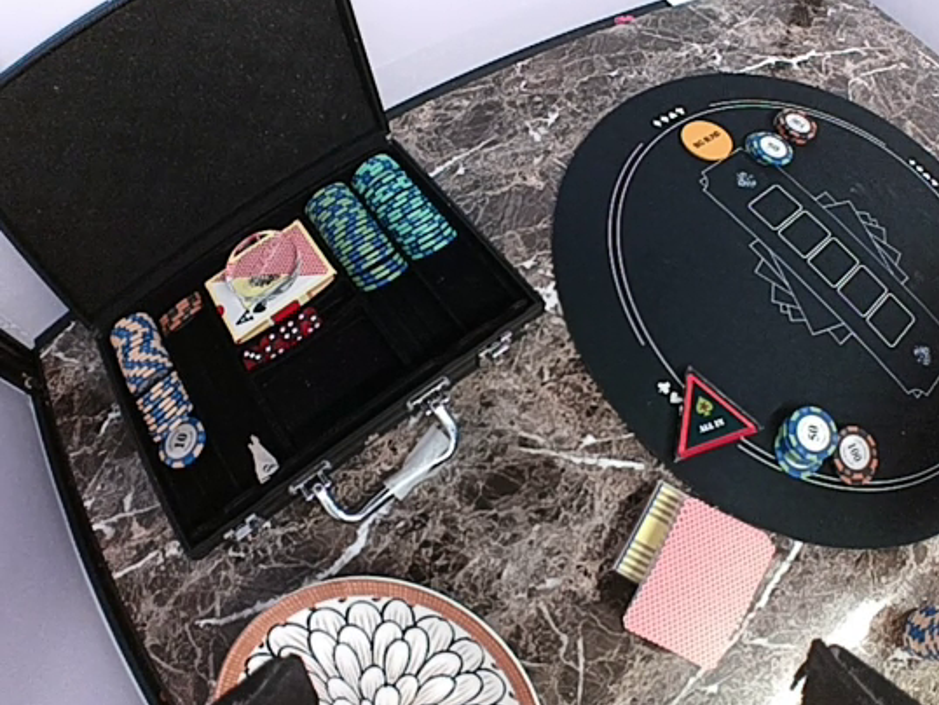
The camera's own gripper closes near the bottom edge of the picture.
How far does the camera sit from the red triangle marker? Approximately 40.6 cm.
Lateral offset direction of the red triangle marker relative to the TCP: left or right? Right.
